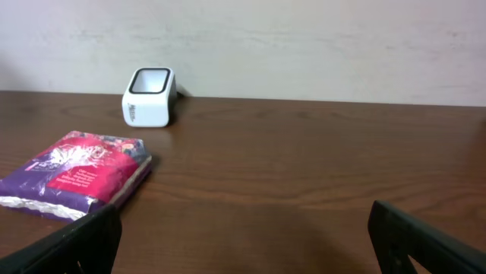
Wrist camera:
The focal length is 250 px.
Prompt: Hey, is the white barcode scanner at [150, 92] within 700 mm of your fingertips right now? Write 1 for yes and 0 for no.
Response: 1

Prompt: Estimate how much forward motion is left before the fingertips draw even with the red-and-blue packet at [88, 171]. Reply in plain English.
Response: The approach-axis offset between the TCP and the red-and-blue packet at [88, 171] is 164 mm.

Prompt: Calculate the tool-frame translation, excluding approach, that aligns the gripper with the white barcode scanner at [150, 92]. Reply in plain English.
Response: To center the white barcode scanner at [150, 92] on the tool axis, the gripper moves 173 mm to the left and 47 mm down.

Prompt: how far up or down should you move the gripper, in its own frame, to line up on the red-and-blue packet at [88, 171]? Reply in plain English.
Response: The TCP, moving up or down in gripper coordinates to center on the red-and-blue packet at [88, 171], needs to go 82 mm down.

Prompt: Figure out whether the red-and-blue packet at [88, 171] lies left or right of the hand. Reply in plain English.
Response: The red-and-blue packet at [88, 171] is positioned to the gripper's left.

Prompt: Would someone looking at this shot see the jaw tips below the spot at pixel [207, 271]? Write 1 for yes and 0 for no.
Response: 0.

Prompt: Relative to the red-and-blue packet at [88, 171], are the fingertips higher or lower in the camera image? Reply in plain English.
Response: The fingertips are lower in the camera image.

